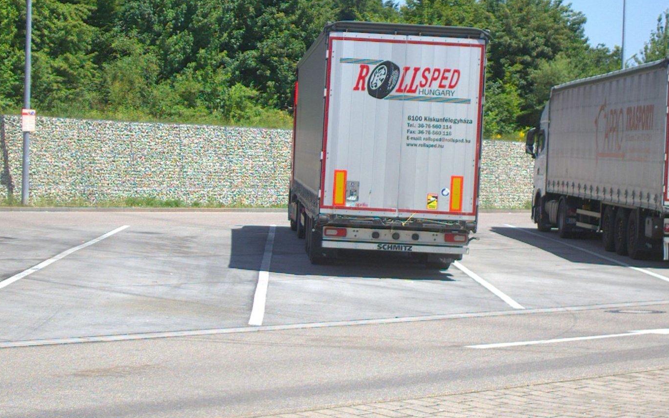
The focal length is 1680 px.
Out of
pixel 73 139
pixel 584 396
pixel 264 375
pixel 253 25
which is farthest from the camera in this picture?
pixel 253 25

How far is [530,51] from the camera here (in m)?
70.9

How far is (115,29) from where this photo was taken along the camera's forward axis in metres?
54.8

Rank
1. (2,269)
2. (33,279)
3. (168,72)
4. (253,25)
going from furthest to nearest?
(253,25), (168,72), (2,269), (33,279)

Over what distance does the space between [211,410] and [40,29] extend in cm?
4223

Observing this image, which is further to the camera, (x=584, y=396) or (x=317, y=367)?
(x=317, y=367)

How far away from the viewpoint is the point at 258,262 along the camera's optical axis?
2925 cm

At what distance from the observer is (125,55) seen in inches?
2216

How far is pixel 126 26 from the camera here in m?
55.6

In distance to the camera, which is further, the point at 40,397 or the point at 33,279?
the point at 33,279

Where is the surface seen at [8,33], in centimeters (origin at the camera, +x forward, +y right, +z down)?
(5074, -987, -529)

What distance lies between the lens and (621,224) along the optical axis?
37.9m

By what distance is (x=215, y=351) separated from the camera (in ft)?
51.8

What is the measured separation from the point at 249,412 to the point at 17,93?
41.4 metres

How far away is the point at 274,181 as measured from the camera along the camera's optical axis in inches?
2183

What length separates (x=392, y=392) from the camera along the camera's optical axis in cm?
1254

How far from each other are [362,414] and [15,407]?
2525 millimetres

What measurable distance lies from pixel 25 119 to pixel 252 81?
1262 centimetres

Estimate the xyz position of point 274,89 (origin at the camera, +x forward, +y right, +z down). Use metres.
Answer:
(60.82, -2.18, -4.30)

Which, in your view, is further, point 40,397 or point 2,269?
point 2,269

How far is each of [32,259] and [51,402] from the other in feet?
51.6

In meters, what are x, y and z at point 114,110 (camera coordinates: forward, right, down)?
(53.07, -6.94, -3.10)

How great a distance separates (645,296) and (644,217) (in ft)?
34.7
